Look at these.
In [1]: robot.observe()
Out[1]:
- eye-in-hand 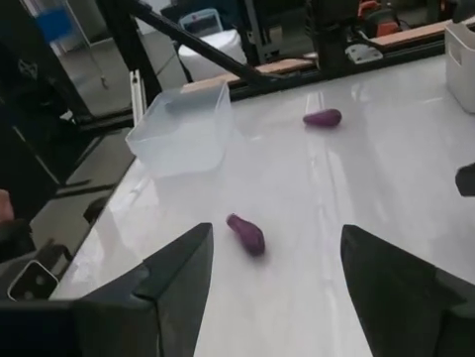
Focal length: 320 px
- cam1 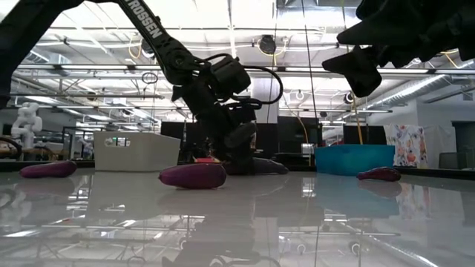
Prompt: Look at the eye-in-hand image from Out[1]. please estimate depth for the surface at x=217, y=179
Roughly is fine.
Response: about 0.43 m

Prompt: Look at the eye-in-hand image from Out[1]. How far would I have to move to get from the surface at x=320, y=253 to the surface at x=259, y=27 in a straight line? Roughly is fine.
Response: about 2.70 m

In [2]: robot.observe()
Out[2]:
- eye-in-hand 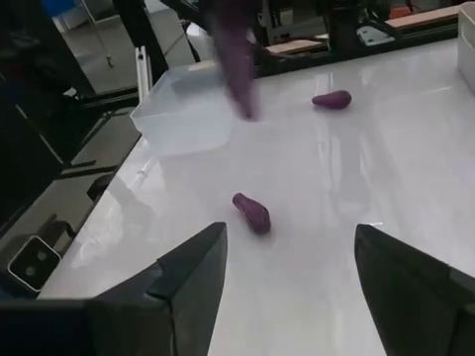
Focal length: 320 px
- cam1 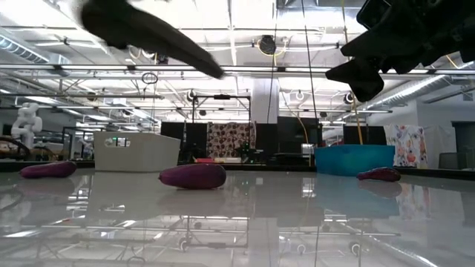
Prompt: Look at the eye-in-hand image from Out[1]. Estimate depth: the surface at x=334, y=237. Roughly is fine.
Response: about 0.30 m

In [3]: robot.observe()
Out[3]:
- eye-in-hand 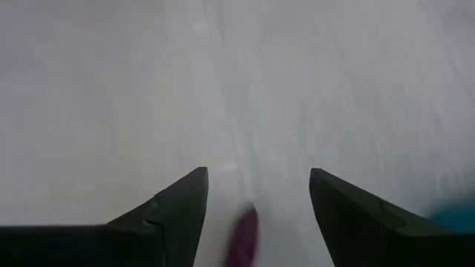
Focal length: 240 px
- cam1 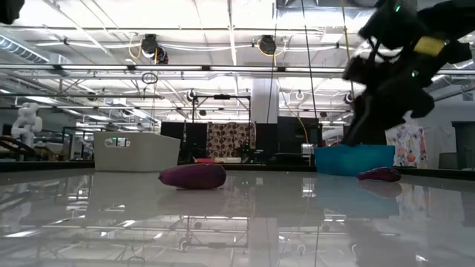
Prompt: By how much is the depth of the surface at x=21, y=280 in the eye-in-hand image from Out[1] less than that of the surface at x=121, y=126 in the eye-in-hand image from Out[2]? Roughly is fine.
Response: 2.51 m

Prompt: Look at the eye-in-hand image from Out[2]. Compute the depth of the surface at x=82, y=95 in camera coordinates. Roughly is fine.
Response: about 0.73 m

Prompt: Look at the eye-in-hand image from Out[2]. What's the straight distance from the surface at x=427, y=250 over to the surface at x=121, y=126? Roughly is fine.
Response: about 2.87 m

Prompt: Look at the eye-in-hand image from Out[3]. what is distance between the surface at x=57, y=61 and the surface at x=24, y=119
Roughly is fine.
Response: about 0.05 m

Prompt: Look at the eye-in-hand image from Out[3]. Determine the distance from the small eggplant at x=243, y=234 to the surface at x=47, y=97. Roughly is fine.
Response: about 0.16 m

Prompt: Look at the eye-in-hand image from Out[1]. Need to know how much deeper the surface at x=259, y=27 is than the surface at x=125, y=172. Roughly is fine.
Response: about 2.13 m

